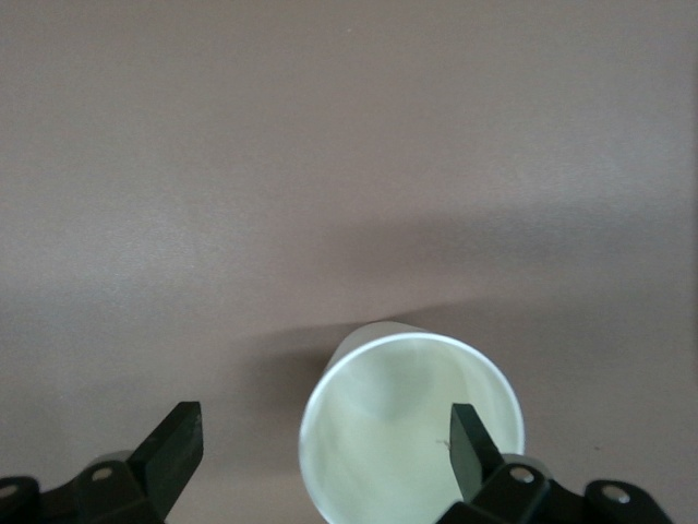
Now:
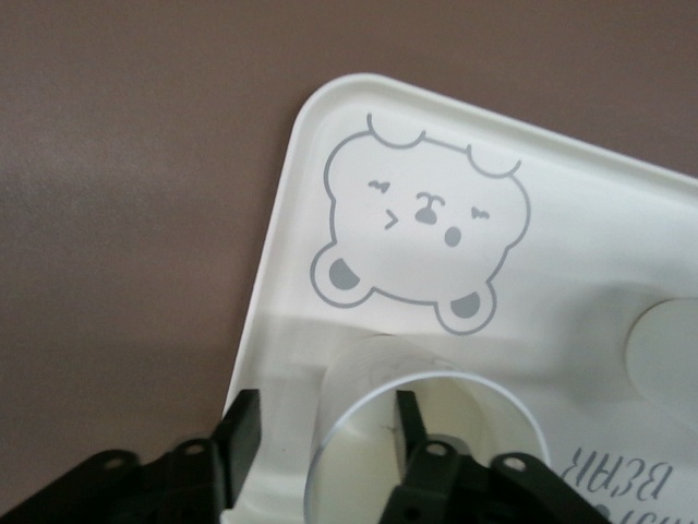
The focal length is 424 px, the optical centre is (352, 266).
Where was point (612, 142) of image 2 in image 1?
out of view
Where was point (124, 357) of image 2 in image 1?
[625, 296]
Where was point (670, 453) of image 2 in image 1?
out of view
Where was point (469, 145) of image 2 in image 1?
out of view
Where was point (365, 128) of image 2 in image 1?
out of view
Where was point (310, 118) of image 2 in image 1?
out of view
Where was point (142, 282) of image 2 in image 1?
[625, 230]
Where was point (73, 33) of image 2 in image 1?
[532, 48]
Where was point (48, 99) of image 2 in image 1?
[525, 105]
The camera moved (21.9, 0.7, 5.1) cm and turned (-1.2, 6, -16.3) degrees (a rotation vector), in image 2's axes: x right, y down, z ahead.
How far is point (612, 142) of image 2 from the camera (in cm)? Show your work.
In image 1: out of view, so can't triangulate
Estimated depth ≈ 21.5 cm
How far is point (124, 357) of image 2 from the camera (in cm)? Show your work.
In image 1: (625, 296)
Lens distortion: small
Without the rotation = (625, 296) rotated by (1.2, -6, 16.3) degrees = (549, 351)
Parallax in x = 549 − 124 = 425 px
Pixels from centre = 549 − 352 = 197 px
Depth = (focal length × move right − pixels from centre × move ahead) / parallax = (424 × 21.9 − 197 × 5.1) / 425 = (9285.6 − 1004.7) / 425 = 8280.9 / 425 = 19.5 cm
